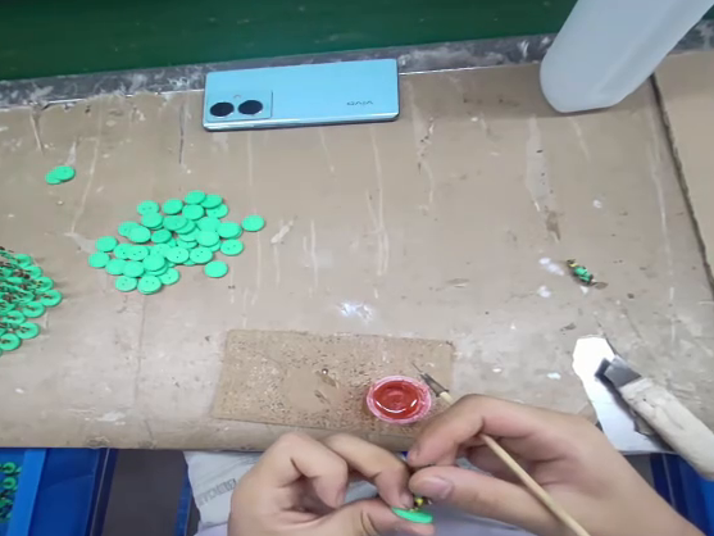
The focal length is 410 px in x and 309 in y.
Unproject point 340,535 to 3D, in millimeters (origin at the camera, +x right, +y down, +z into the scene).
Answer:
(-6, 156, 152)

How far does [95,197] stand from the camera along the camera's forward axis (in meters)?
0.340

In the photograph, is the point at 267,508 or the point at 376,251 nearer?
the point at 267,508

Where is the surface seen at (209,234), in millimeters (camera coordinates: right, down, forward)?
(-118, -34, 325)

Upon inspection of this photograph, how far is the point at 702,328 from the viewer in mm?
306

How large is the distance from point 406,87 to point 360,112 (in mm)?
52

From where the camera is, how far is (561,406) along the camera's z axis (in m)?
0.272

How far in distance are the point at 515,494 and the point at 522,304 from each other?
18.4 centimetres

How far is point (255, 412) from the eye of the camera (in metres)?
0.256

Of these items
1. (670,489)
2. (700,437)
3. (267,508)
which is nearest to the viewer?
(267,508)

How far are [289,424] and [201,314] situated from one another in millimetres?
127

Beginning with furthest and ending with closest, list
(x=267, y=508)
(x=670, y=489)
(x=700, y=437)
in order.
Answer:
(x=670, y=489)
(x=700, y=437)
(x=267, y=508)

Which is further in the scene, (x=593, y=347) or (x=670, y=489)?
(x=670, y=489)

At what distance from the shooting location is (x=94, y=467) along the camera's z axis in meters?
0.397

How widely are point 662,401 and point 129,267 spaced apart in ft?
1.277

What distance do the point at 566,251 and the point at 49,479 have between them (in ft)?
1.806

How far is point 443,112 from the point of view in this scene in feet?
1.277

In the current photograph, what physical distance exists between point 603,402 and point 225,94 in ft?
1.404

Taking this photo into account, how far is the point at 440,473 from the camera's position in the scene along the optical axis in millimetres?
153

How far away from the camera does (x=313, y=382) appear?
0.883ft

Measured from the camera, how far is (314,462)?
0.502ft

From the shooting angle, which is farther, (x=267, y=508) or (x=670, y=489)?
(x=670, y=489)

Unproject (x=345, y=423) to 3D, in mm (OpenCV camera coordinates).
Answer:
(-7, 139, 257)
